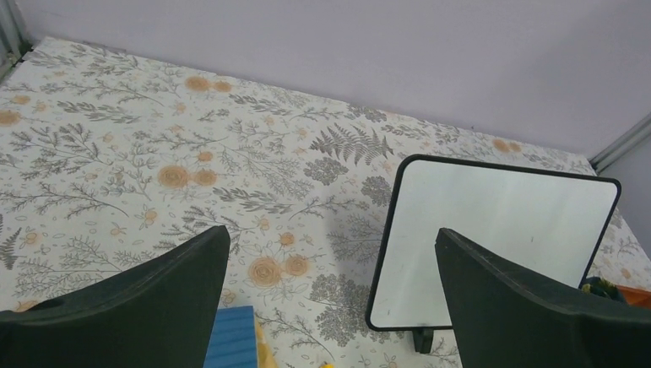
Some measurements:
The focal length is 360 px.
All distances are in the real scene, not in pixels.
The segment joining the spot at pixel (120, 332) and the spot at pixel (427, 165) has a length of 12.7 inches.
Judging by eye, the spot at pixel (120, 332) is 3.0 inches from the camera.
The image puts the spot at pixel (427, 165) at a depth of 14.2 inches.
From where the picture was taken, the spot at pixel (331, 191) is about 21.9 inches away.
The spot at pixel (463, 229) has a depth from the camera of 15.2 inches.
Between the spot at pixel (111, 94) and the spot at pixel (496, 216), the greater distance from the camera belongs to the spot at pixel (111, 94).
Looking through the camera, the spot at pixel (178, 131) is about 21.6 inches away.
